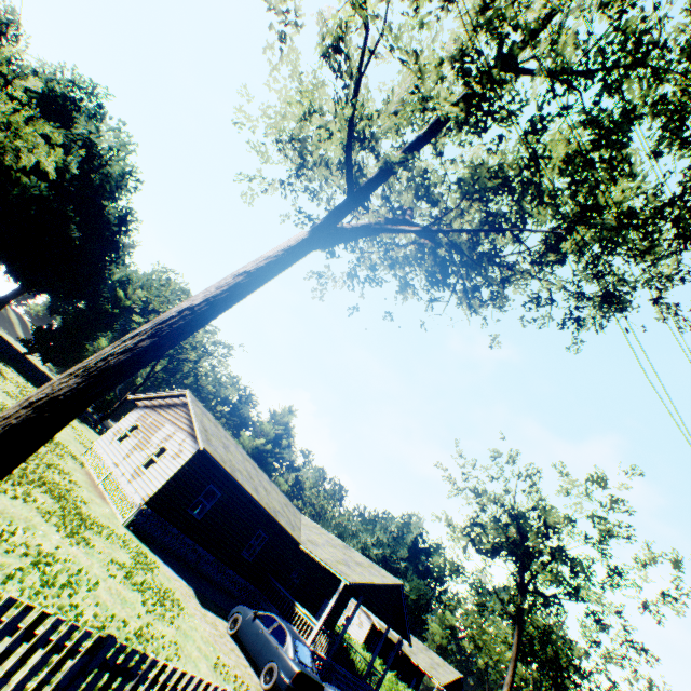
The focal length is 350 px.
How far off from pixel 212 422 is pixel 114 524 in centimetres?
785

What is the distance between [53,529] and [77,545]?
2.65ft

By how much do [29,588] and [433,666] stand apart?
2001 inches

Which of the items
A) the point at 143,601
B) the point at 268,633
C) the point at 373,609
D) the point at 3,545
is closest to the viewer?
the point at 3,545

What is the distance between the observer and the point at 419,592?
55438mm

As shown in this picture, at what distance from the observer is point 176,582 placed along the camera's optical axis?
1432 cm

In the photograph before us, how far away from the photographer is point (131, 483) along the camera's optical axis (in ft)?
58.5

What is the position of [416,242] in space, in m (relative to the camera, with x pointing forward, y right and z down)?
(14.39, 2.95, -4.29)

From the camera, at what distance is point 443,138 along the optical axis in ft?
38.3

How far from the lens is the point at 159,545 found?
667 inches

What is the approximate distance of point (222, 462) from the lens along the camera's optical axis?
17.8 metres

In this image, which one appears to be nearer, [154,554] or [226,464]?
[154,554]

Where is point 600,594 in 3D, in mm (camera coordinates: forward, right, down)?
(22344, 16513, 16094)

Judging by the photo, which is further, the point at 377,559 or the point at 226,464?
the point at 377,559

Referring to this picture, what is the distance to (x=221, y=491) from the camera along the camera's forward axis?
62.3ft

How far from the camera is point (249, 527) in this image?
20531 millimetres

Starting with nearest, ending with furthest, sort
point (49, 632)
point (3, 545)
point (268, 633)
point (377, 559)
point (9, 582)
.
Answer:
point (49, 632) → point (9, 582) → point (3, 545) → point (268, 633) → point (377, 559)

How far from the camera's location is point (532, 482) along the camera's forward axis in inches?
1175

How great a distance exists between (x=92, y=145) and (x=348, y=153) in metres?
72.8

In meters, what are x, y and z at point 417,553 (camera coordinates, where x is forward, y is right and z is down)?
(66.31, 13.78, 39.89)

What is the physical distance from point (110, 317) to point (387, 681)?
7870cm

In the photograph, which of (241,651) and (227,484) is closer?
(241,651)

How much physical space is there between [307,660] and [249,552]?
12767 mm
